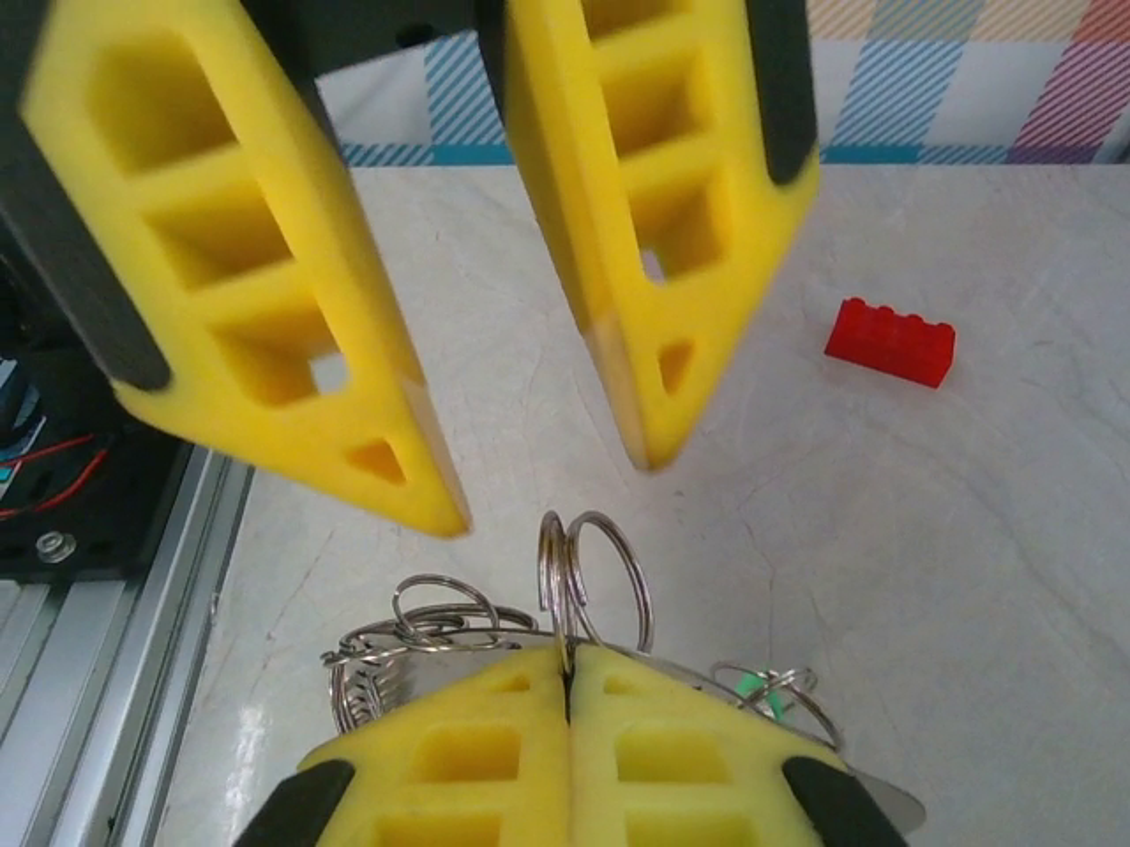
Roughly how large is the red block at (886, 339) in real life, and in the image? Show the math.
Physical span ≈ 6.4 cm
Opposite edges: (834, 323), (952, 359)
Apparent span = √((952 − 834)² + (359 − 323)²) = 123 px
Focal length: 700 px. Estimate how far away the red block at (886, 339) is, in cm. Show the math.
Distance from the camera = focal length × physical span ÷ apparent span = 700 × 6.4 ÷ 123 = 36.4 cm
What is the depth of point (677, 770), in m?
0.072
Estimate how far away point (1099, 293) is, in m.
0.451
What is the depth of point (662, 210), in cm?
7.8
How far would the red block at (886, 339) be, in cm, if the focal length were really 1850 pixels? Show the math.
Distance from the camera = focal length × physical span ÷ apparent span = 1850 × 6.4 ÷ 123 = 96.3 cm
